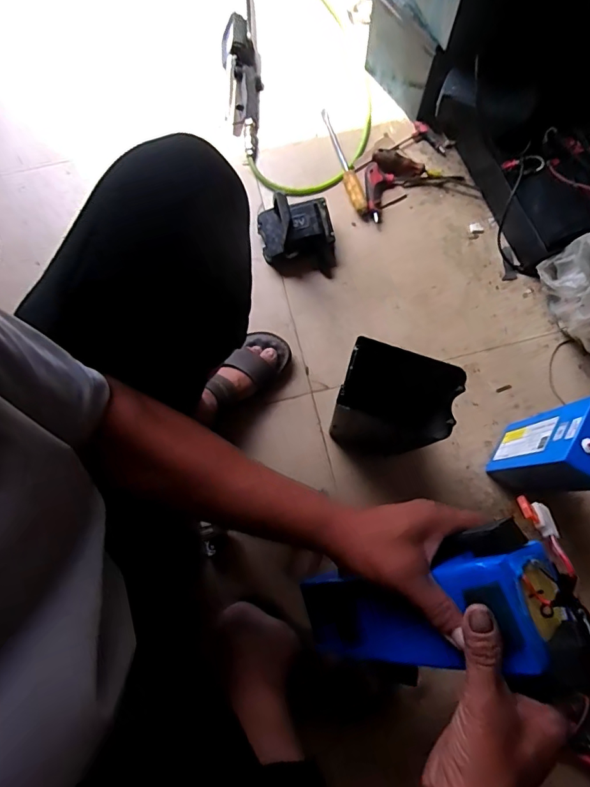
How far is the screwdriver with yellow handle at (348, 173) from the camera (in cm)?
90.7
